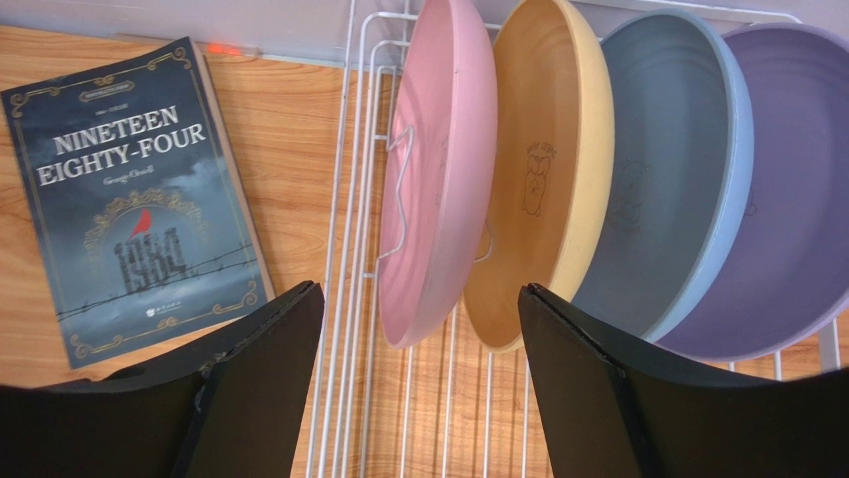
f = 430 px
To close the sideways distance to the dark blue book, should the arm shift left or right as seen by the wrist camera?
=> Left
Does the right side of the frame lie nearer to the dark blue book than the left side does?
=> No
